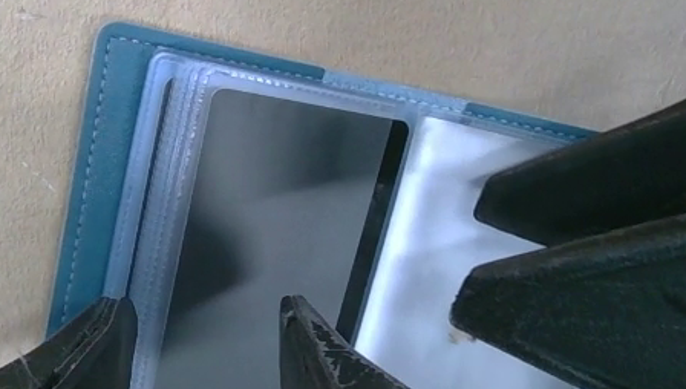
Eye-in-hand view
Tell me the distance between the camera and the point at 677,247. -> The depth is 4.4 inches.
Estimate depth: the point at 522,89. -> Its depth is about 8.2 inches.
Please tell me the depth of the point at 141,271 as seen from the camera. -> I'd estimate 6.0 inches.
Would the point at 671,250 be farther from the viewpoint than the point at 666,23? Reply YES or NO. -> NO.
Checking: how far is the point at 3,277 from my camera right now? -> About 5.8 inches from the camera.
Where along the depth axis is the point at 16,348, counting from the camera? -> 6.1 inches from the camera.
The point at 522,89 is how far from the point at 671,250? -> Somewhere around 4.1 inches.
